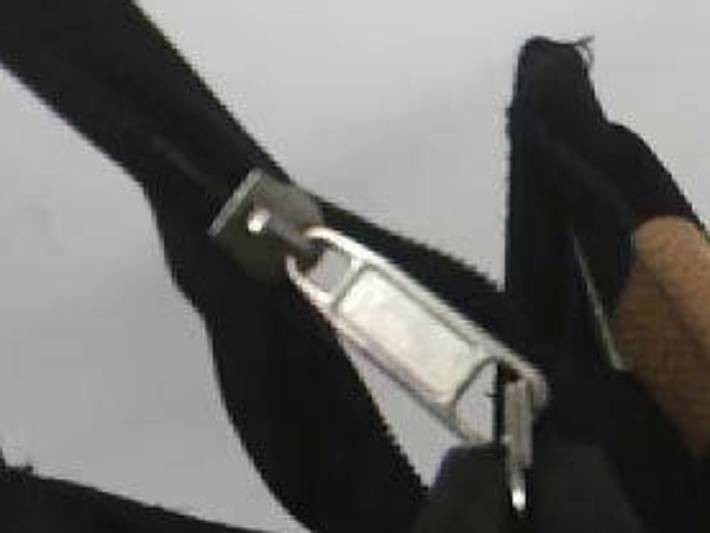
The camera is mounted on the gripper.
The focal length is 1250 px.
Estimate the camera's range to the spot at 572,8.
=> 43.3 centimeters
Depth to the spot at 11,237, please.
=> 42.9 centimeters
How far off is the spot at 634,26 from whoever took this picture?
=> 42.2 centimeters
